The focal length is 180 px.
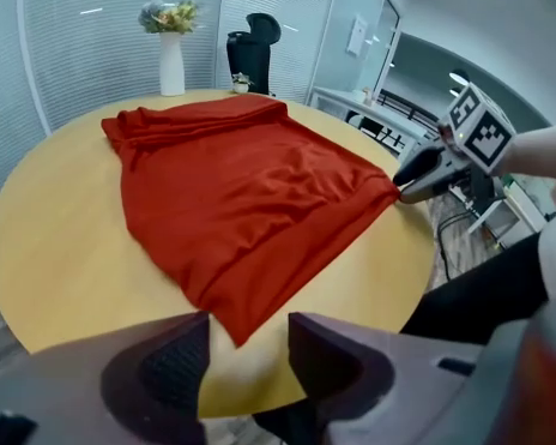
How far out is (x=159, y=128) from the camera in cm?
24.0

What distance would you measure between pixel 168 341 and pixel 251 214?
13.4 cm

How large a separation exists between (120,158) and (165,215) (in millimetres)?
173

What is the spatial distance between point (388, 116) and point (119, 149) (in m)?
1.674

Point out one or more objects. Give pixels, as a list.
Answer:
- swivel chair [257,38]

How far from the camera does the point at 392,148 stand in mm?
2931

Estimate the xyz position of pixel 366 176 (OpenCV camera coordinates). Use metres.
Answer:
(0.145, -0.074, 0.281)

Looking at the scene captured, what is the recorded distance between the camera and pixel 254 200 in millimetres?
188

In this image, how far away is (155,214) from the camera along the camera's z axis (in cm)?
15.1

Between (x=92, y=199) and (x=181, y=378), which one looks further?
(x=92, y=199)

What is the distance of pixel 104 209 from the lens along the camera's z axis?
14.4 cm

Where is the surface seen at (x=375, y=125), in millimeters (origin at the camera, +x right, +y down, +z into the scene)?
(1158, -1117, 1863)

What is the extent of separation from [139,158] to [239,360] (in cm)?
27.1

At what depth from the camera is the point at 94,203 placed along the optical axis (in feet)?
0.476

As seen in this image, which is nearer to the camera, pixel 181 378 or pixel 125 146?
pixel 181 378

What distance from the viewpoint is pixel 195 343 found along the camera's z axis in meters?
0.074

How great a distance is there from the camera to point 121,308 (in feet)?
0.308

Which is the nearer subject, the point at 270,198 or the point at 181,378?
the point at 181,378
